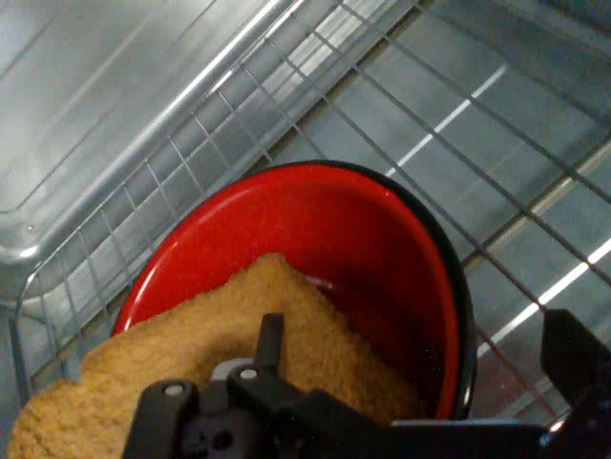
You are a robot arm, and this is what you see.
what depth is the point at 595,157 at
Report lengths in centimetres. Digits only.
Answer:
23.6
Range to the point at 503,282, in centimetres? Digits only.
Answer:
25.3
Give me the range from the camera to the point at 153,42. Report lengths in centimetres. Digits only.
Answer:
37.4
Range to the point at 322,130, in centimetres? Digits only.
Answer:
34.7
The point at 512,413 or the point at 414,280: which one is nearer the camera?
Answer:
point at 414,280
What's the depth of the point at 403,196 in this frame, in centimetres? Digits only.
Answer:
19.9
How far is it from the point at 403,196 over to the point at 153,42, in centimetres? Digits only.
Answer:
24.4
